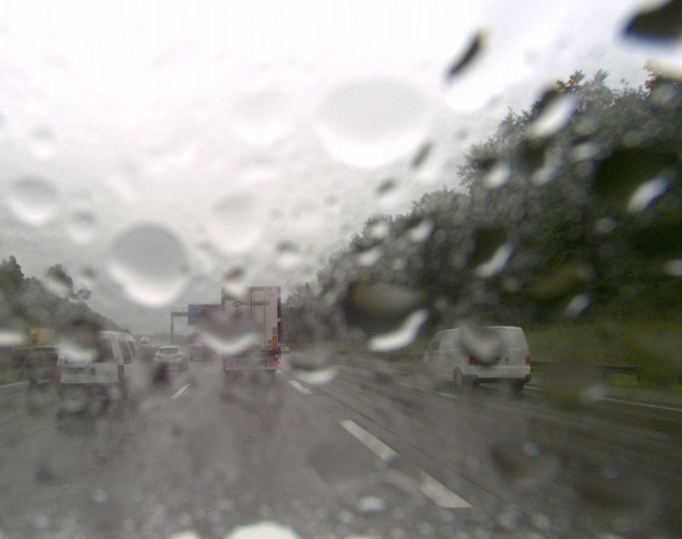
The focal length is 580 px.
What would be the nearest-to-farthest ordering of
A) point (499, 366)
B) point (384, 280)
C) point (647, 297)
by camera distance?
point (499, 366)
point (647, 297)
point (384, 280)

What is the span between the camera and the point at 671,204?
3062cm

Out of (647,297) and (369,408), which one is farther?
(647,297)

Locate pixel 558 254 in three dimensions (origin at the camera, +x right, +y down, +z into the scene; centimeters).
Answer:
(1380, -72, 4194)

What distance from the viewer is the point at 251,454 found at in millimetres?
23708

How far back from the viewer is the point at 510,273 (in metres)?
52.9

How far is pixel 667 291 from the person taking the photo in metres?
31.0

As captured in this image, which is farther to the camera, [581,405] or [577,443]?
[581,405]

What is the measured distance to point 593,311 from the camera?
136 ft

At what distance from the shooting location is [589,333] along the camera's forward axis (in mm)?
30722

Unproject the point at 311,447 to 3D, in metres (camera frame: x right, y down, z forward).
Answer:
(-0.47, 2.54, 8.11)

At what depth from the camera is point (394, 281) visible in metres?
69.4

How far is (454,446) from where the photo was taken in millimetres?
8319

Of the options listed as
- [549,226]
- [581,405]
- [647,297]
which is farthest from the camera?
[549,226]

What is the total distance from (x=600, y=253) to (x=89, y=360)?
41.9 m

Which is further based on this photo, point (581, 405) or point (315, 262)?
point (315, 262)

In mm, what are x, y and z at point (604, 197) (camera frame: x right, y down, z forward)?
(13642, -3535, 34972)

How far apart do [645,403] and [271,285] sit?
14530mm

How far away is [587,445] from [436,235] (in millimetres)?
57991

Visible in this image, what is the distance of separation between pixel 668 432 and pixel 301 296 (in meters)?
16.5

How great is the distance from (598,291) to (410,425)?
109 feet

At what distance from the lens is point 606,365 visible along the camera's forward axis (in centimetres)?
2479

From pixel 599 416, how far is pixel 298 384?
34.3ft
